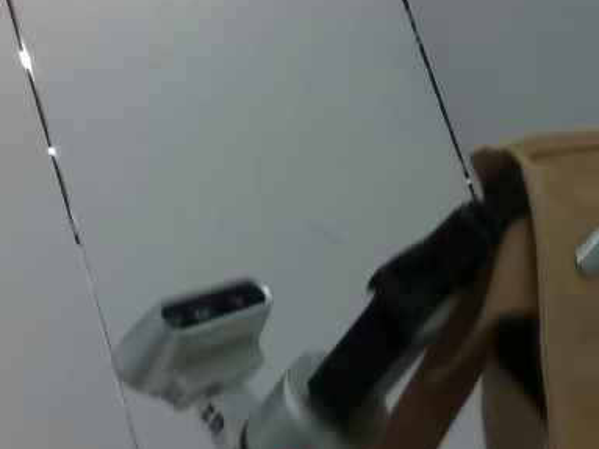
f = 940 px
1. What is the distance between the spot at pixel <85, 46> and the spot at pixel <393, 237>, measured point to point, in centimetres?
35.3 centimetres
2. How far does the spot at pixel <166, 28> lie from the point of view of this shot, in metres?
0.949 metres
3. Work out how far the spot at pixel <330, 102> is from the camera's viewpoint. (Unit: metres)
0.985 metres
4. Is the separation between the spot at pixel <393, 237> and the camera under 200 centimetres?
yes
